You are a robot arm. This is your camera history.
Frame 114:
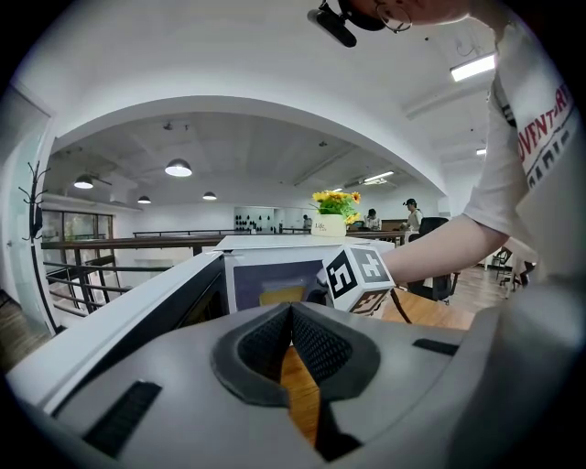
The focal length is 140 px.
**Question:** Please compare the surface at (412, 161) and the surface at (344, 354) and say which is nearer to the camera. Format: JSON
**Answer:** {"result": "surface at (344, 354)"}

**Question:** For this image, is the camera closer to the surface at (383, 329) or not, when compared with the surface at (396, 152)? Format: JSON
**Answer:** {"result": true}

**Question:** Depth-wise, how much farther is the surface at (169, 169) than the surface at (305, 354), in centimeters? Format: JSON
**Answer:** {"result_cm": 164}

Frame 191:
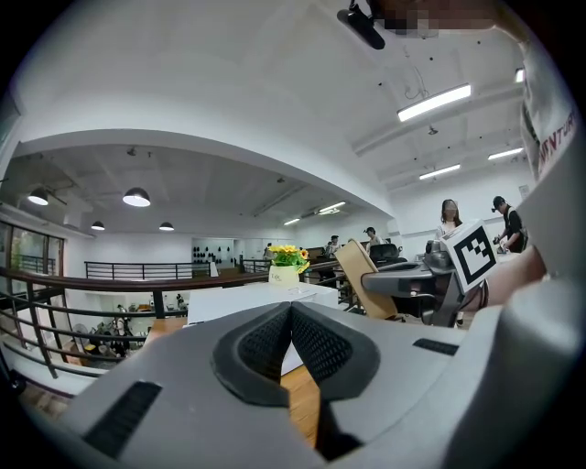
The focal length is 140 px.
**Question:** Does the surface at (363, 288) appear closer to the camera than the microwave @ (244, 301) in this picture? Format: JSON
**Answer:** {"result": true}

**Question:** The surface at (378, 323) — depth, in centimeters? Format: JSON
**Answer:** {"result_cm": 6}

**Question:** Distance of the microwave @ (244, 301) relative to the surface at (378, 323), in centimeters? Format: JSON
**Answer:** {"result_cm": 36}

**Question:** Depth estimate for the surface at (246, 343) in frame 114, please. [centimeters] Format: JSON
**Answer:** {"result_cm": 6}

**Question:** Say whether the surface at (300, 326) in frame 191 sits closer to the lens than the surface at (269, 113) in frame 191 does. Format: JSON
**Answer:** {"result": true}

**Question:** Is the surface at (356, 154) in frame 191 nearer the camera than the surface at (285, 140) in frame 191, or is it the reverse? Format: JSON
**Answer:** {"result": "surface at (285, 140) in frame 191"}

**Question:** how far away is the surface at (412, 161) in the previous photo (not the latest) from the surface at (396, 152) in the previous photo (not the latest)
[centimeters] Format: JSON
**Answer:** {"result_cm": 61}

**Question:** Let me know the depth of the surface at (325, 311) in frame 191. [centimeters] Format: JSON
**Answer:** {"result_cm": 9}

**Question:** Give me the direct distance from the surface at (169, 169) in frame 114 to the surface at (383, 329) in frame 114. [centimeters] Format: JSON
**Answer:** {"result_cm": 290}

